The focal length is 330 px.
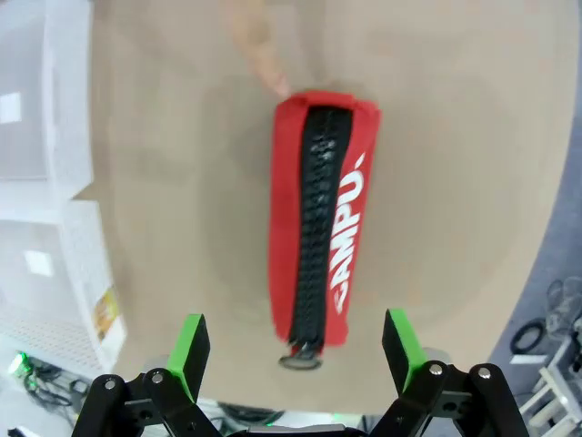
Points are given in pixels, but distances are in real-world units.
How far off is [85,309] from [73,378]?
611mm

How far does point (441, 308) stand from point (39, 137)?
0.493 meters

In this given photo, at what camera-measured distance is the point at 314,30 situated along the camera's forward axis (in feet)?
0.784

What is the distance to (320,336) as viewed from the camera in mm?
241

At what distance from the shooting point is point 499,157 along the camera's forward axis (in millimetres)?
268

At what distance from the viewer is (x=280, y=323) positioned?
0.249 meters

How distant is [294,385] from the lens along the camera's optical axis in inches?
15.60

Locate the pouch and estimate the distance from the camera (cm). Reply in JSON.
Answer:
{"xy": [323, 218], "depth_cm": 19.3}

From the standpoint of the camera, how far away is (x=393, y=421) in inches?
3.06

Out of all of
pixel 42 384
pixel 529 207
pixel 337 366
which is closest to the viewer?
pixel 529 207

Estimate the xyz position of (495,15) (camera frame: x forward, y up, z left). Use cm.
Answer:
(21.4, 18.7, -18.3)

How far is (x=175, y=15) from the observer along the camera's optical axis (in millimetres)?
237

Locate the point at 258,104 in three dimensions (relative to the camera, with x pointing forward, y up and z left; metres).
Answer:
(0.267, 0.100, 0.029)

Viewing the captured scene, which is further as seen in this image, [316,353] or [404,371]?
[316,353]

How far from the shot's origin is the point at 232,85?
0.856 ft

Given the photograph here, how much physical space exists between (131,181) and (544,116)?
416mm

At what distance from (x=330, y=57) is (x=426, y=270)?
0.225 metres

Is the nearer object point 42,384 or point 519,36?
point 519,36
